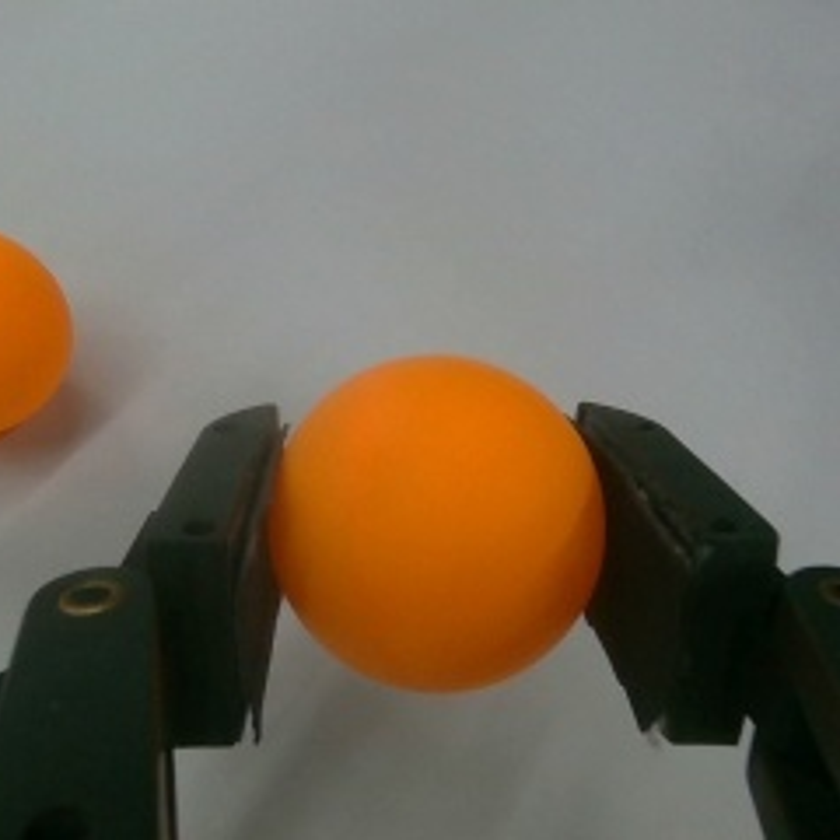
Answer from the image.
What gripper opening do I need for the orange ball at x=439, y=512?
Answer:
3.3 cm
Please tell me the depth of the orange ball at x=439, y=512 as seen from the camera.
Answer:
6.8 cm
